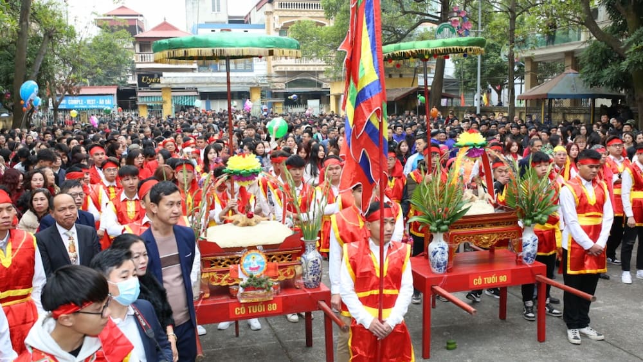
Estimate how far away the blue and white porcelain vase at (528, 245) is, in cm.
557.4
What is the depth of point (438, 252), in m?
5.31
